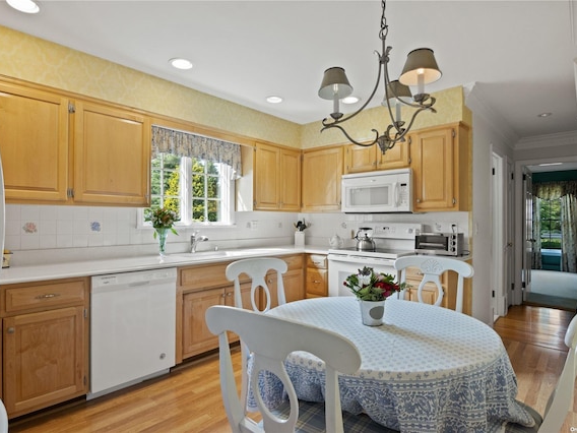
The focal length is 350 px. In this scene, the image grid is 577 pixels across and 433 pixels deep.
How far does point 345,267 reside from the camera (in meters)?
3.63

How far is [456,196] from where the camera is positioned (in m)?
3.27

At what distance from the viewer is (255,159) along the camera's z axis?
3.97 metres

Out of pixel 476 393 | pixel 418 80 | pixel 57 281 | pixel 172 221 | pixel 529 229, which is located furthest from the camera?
pixel 529 229

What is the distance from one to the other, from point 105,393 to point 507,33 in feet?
12.0

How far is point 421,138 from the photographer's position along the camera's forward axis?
347 centimetres

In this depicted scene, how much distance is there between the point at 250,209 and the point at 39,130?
2.13 m

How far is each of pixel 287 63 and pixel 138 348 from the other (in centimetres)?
245

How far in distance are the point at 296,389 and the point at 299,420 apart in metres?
0.12

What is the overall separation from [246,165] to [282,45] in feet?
5.60

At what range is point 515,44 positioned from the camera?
2.47m

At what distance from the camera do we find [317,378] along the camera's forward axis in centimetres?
131

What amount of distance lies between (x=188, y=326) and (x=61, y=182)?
145 centimetres

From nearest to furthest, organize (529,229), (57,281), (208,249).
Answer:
(57,281) → (208,249) → (529,229)

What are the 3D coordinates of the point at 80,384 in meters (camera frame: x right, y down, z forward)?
(-1.36, 1.10, 2.26)

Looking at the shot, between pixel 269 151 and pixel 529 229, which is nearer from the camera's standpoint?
pixel 269 151

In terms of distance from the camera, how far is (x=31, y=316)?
2046mm

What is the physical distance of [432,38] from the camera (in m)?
2.38

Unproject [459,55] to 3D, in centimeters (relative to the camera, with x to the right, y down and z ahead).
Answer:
(128, -121, 265)

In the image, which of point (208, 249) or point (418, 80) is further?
point (208, 249)

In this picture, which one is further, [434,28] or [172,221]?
[172,221]

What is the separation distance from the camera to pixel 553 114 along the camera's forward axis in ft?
13.2

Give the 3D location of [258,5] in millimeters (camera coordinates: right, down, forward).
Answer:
(-174, -1215, 2010)
